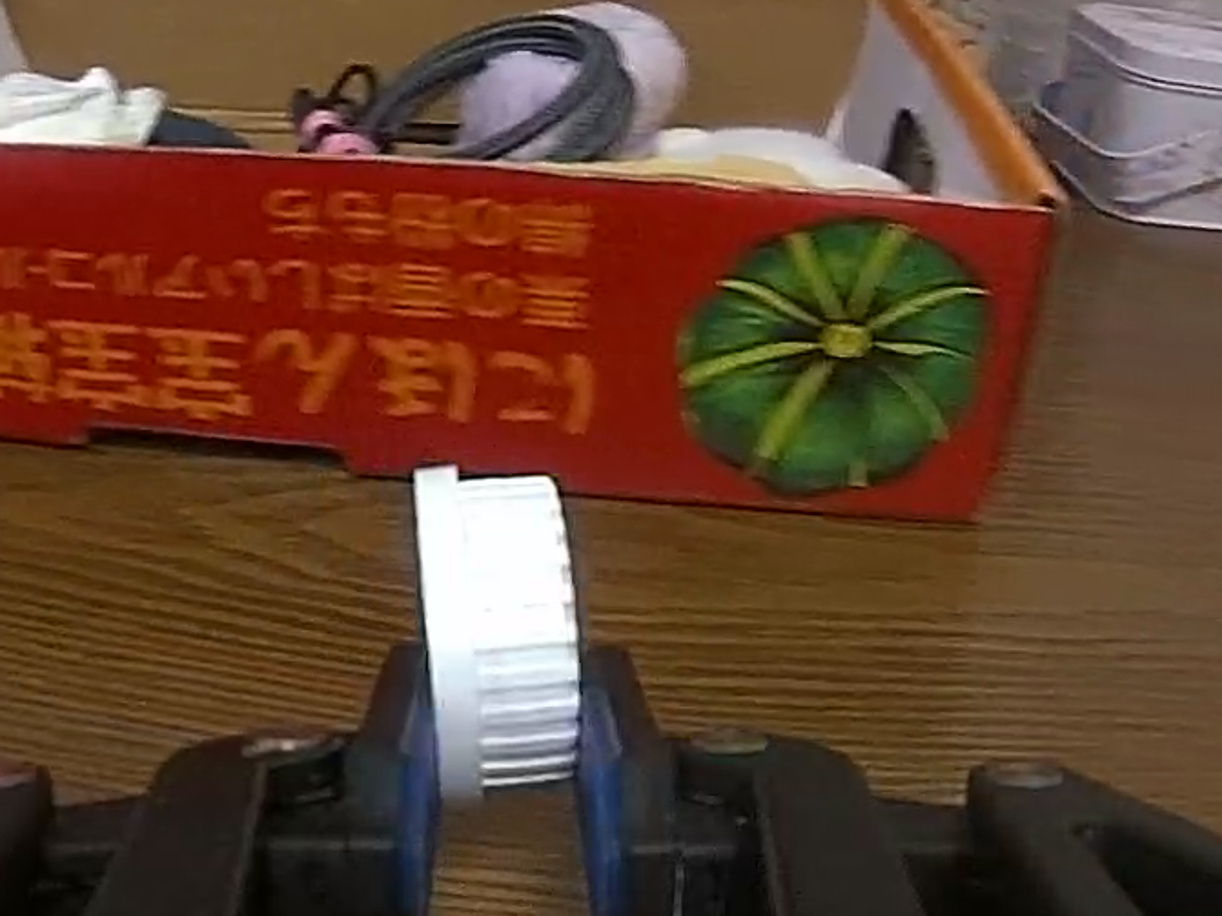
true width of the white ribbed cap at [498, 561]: 1.5 cm
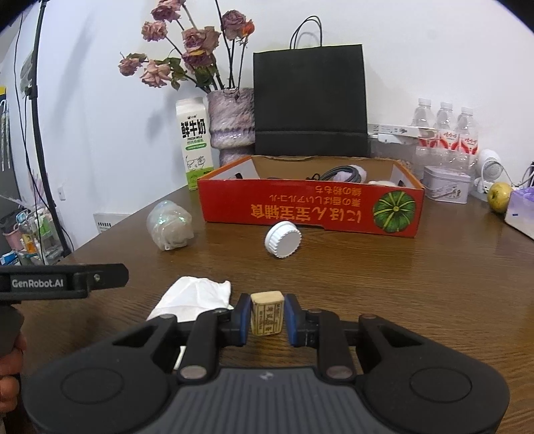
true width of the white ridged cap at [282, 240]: 4.0 cm
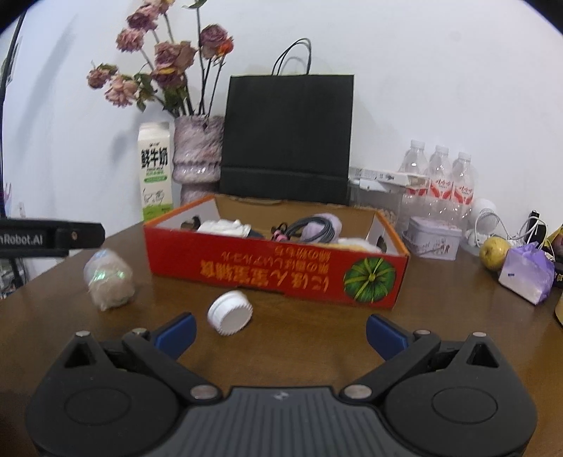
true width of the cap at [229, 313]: 4.1 cm
